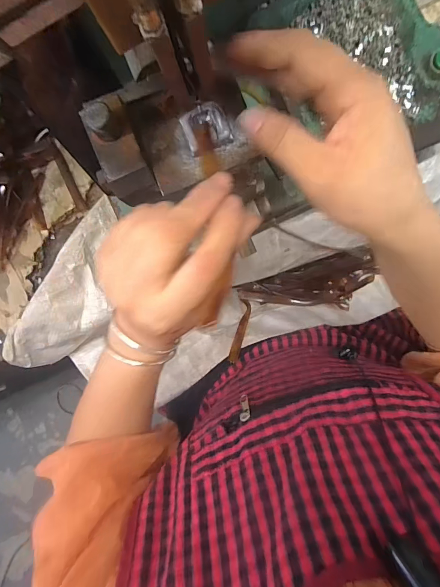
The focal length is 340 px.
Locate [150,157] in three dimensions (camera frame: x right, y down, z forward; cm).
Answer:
(-5.2, -10.1, 25.2)

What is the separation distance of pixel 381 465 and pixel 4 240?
0.510 metres

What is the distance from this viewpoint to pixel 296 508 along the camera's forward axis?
20.6 cm

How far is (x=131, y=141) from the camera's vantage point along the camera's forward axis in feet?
0.790

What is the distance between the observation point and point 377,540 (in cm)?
18.8

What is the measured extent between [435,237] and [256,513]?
0.210 meters

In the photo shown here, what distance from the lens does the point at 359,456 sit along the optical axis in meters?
0.235

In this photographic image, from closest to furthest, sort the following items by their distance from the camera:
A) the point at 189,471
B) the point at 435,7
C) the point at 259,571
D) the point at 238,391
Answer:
the point at 259,571 → the point at 189,471 → the point at 238,391 → the point at 435,7

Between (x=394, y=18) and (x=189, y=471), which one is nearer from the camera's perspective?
(x=189, y=471)

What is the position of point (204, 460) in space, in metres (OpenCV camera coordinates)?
(-0.013, 0.139, 0.282)

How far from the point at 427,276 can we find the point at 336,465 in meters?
0.141

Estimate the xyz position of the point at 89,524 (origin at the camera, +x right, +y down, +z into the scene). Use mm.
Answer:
(-101, 179, 263)

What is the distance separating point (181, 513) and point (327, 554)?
0.112 metres

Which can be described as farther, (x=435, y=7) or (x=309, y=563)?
(x=435, y=7)

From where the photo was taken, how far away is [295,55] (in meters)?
0.179

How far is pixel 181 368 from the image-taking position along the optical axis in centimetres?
48.2

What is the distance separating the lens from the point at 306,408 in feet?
0.904

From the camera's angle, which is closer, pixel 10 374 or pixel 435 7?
pixel 435 7

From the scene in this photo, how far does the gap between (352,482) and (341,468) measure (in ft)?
0.036

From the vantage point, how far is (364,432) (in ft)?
0.820

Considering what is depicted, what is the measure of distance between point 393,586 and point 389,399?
4.99 inches

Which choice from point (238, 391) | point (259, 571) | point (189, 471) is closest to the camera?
point (259, 571)

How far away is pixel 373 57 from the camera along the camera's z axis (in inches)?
13.78
